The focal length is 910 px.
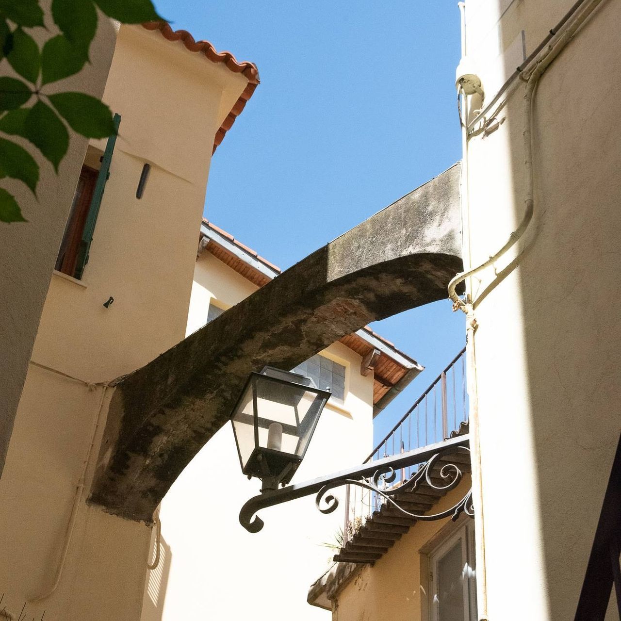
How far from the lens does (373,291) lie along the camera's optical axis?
5.36 m

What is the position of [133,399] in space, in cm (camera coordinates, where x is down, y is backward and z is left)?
(62, -632, 124)

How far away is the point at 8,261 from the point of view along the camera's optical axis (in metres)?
3.22

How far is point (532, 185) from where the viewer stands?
4180 mm

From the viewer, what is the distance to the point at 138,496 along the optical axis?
20.9 feet

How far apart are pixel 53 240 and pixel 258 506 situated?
1831 mm

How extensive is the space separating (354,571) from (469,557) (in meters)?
2.09

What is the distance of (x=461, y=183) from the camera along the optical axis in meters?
4.89

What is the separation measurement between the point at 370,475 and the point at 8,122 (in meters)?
3.56

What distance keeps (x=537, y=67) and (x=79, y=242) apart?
4.08 m

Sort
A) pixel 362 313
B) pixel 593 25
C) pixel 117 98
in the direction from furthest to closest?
pixel 117 98
pixel 362 313
pixel 593 25

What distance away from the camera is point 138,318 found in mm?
7117

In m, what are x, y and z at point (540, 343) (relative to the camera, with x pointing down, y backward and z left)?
(0.14, -3.69, -0.94)

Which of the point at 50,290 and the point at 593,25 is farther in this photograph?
the point at 50,290

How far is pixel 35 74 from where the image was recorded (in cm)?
136

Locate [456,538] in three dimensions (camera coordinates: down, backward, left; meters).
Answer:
(1.93, -7.66, -1.24)

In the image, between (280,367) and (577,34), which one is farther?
(280,367)

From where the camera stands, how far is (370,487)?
4.55 m

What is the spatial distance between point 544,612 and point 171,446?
3.62 m

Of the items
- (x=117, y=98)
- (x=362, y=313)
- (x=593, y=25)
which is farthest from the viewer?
(x=117, y=98)

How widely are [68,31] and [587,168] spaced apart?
2.97m

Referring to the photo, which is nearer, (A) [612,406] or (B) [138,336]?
(A) [612,406]

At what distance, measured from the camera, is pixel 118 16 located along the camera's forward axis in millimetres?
1303
